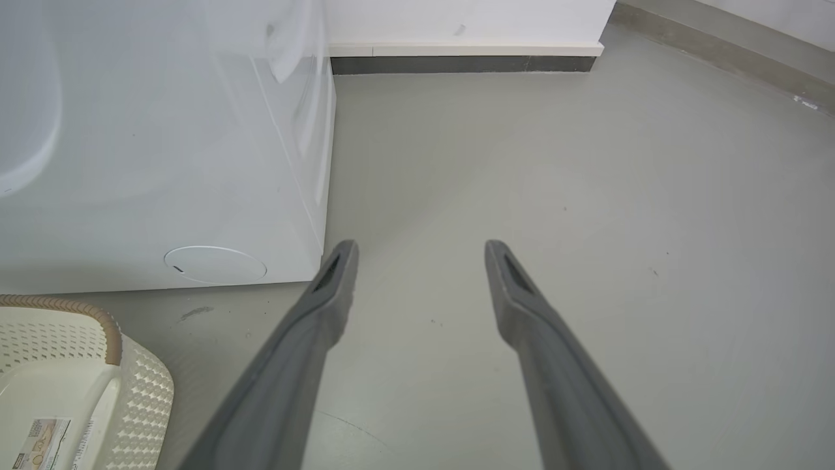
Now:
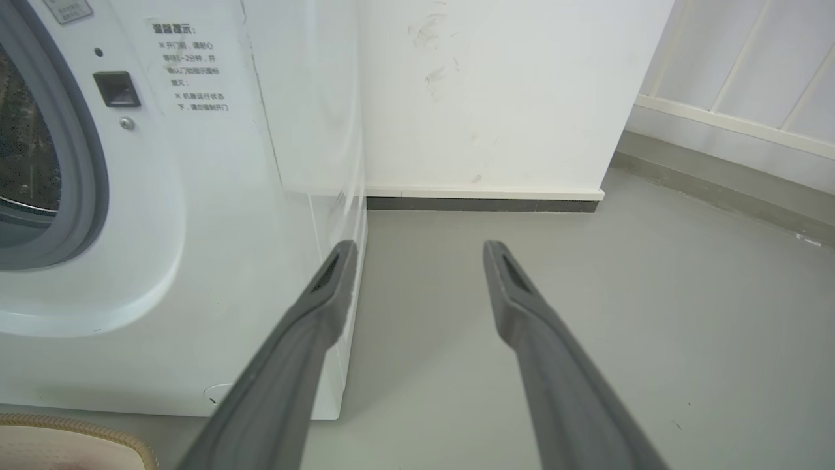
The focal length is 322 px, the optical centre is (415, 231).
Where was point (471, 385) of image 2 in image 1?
[451, 246]
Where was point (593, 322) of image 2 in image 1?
[579, 183]
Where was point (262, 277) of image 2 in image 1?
[175, 93]
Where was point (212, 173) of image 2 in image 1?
out of view
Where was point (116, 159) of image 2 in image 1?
out of view
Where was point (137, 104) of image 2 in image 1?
out of view
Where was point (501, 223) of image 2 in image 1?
[487, 85]
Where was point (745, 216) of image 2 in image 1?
[748, 78]
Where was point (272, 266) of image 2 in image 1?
[182, 72]
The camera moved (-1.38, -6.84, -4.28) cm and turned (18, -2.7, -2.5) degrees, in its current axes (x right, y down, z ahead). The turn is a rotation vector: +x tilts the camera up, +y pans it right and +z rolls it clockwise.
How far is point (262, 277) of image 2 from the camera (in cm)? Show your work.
Match in image 1: (175, 93)
Lens distortion: small
With the camera's turn undone = (175, 93) rotated by (-18, 2.7, 2.5) degrees = (219, 195)
Shift in y = 195 − 277 = -82 px
Pixels from centre = 195 − 231 = -36 px
Depth = (focal length × move down − pixels from centre × move ahead) ÷ shift = (322 × (-6.84) − (-36) × (-4.28)) ÷ (-82) = (-2202.48 − 154.08) ÷ (-82) = -2356.56 ÷ (-82) = 28.7 cm
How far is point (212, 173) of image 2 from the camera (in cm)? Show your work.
Match in image 1: out of view, so can't triangulate
Depth by eye ≈ 21.7 cm
